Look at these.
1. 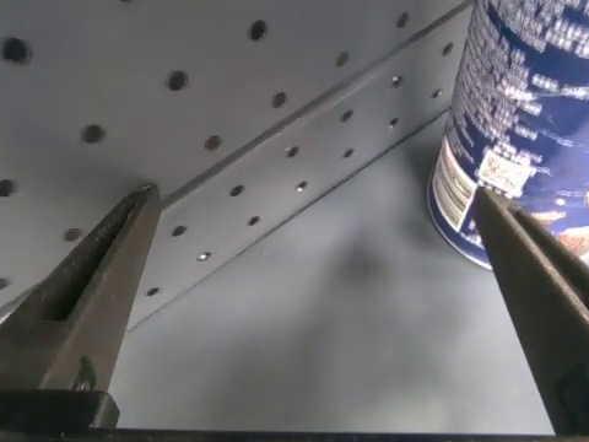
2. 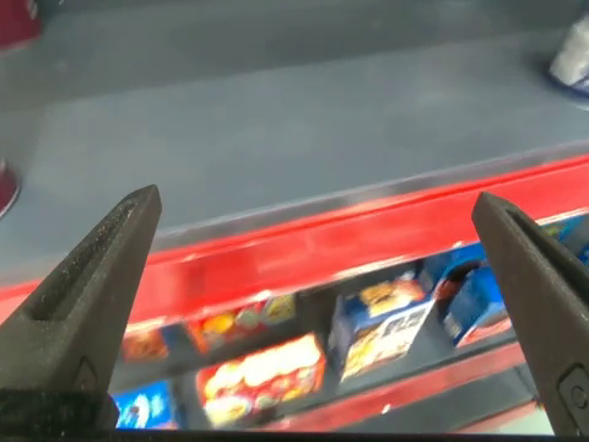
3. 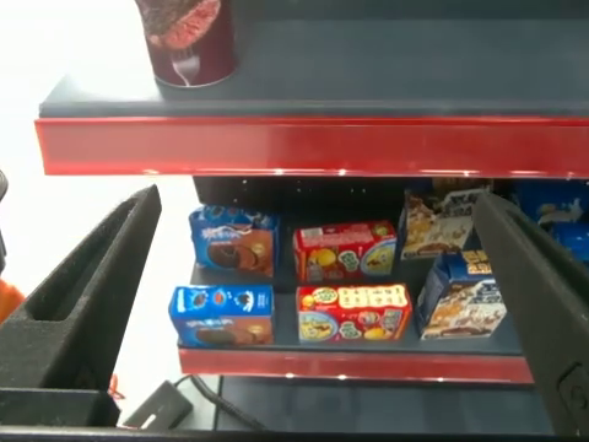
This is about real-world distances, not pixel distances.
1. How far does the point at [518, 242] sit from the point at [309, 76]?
23.9 cm.
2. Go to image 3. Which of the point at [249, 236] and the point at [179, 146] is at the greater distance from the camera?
The point at [249, 236].
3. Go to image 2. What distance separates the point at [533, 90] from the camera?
30.1 cm.
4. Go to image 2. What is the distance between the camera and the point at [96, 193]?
22.2 cm.
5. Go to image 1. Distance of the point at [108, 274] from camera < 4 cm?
No.
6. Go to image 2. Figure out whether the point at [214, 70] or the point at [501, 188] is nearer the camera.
The point at [501, 188].
